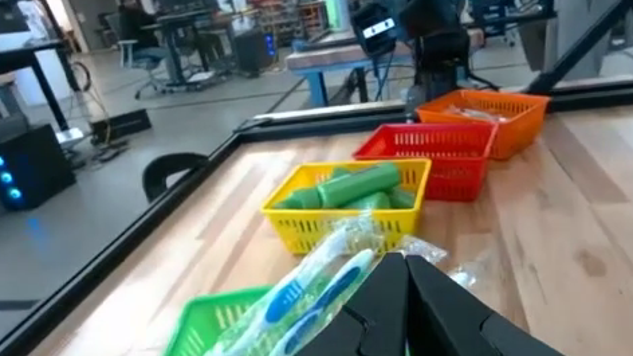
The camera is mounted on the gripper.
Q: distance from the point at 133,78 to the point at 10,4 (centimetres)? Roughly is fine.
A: 124 cm
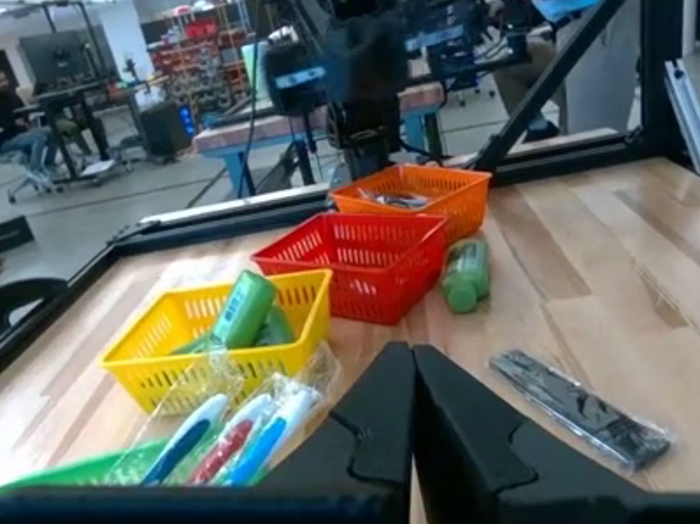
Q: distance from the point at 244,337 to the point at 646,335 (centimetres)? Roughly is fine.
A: 28 cm
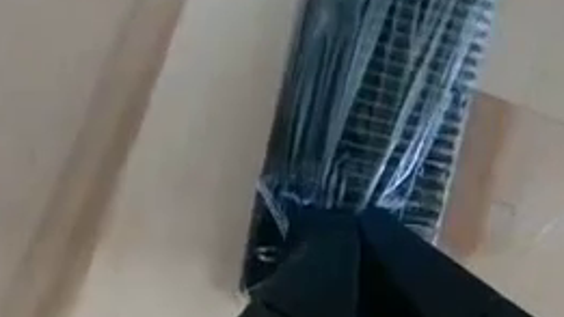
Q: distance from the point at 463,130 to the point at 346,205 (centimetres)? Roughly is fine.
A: 2 cm
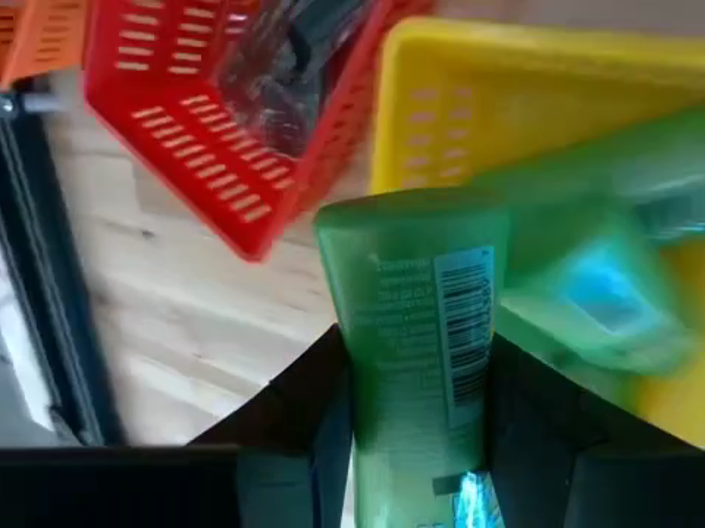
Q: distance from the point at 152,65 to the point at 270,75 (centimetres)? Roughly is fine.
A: 6 cm
